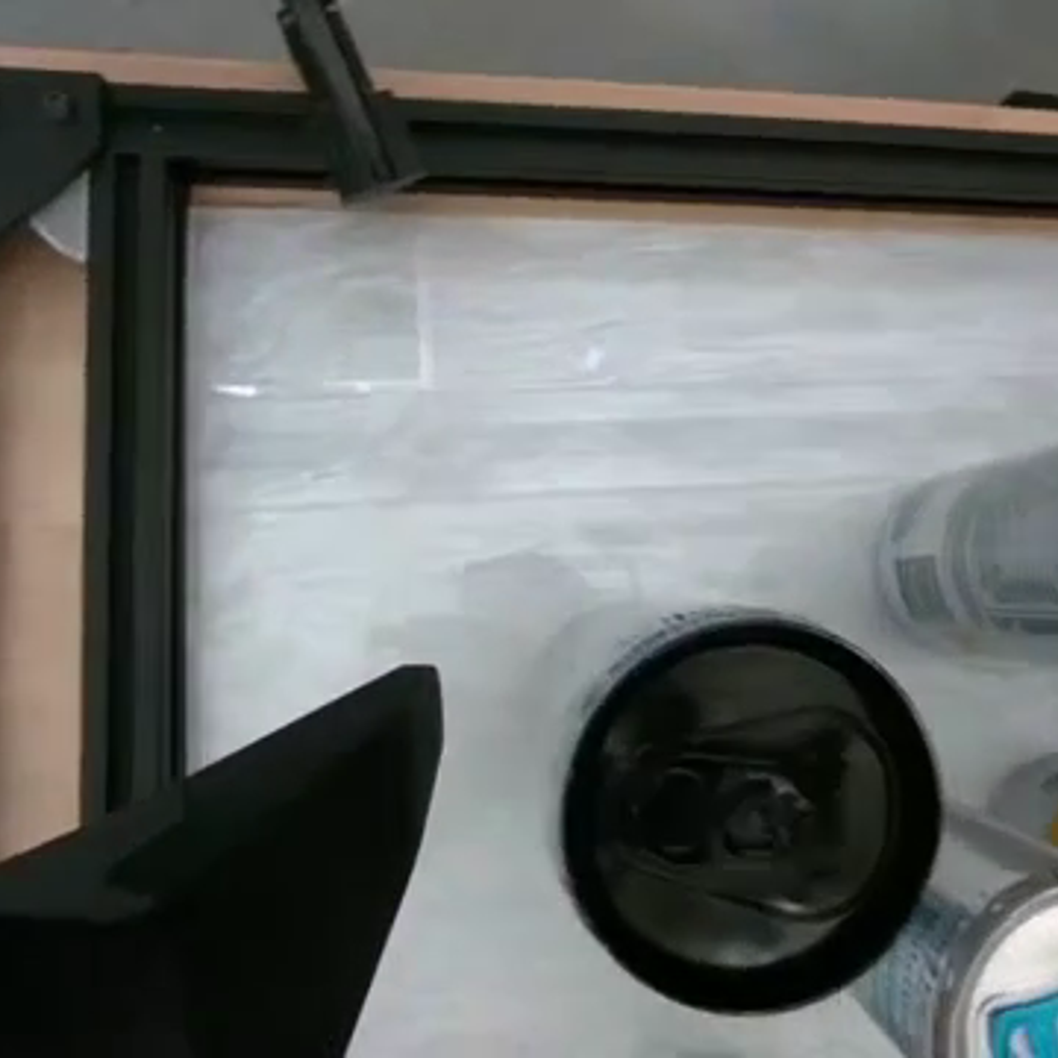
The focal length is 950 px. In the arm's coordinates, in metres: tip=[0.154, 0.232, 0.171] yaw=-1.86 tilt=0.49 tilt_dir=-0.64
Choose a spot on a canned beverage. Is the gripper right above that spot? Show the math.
Canned beverage: at (1015, 974)
Going straight down, the gripper lands at: (705, 693)
Offset right in the image: about 0.057 m
Offset up in the image: about -0.048 m
Image right, in the arm's axes = (cos(yaw), sin(yaw)) = (cos(-1.86), sin(-1.86)) = (-0.285, -0.958)
Image up, in the arm's axes = (-sin(yaw), cos(yaw)) = (0.958, -0.285)
Move = offset right * image right + offset up * image up = 0.057 * (-0.285, -0.958) + (-0.048) * (0.958, -0.285) = (-0.062, -0.041) m
New position = tip + move = (0.154, 0.232) + (-0.062, -0.041) = (0.092, 0.191) m
Distance to move = sqrt((-0.062)^2 + (-0.041)^2) = 0.074 m
Lined up (within 0.02 m)? 0.074 >= 0.02, so no
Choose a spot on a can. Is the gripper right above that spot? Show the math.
Can: at (747, 777)
Going straight down, the gripper lands at: (705, 693)
Offset right in the image: about 0.005 m
Offset up in the image: about -0.011 m
Image right, in the arm's axes = (cos(yaw), sin(yaw)) = (cos(-1.86), sin(-1.86)) = (-0.285, -0.958)
Image up, in the arm's axes = (-sin(yaw), cos(yaw)) = (0.958, -0.285)
Move = offset right * image right + offset up * image up = 0.005 * (-0.285, -0.958) + (-0.011) * (0.958, -0.285) = (-0.012, -0.002) m
New position = tip + move = (0.154, 0.232) + (-0.012, -0.002) = (0.142, 0.230) m
Distance to move = sqrt((-0.012)^2 + (-0.002)^2) = 0.012 m
Lined up (within 0.02 m)? 0.012 < 0.02, so yes
